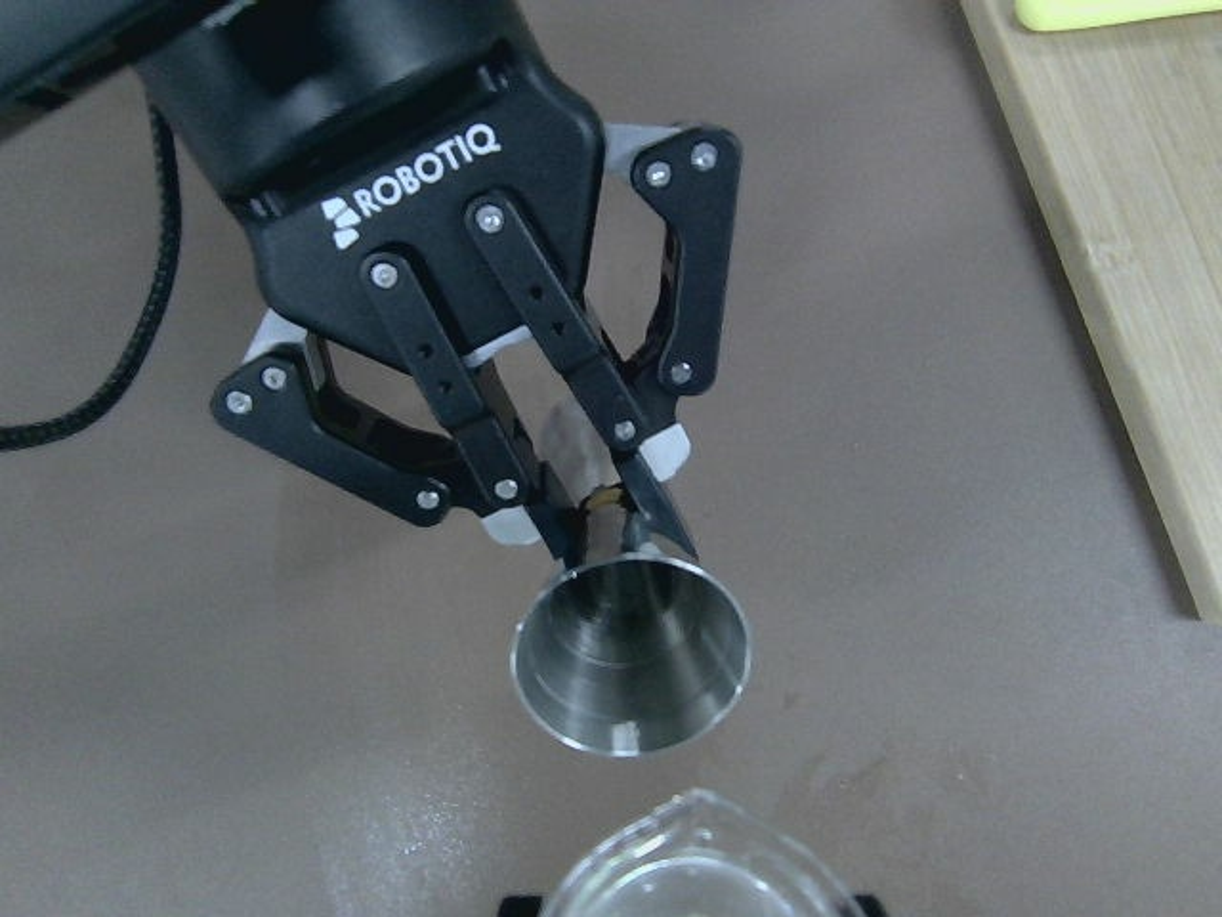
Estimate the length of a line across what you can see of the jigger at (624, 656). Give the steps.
Physical size ≈ 4.7 cm
Edges: (517, 693), (743, 617)
Size in pixels = √((743 - 517)² + (693 - 617)²) = 238 px
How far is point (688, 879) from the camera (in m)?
0.173
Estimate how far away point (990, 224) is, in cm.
34.9
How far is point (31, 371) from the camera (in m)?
0.361
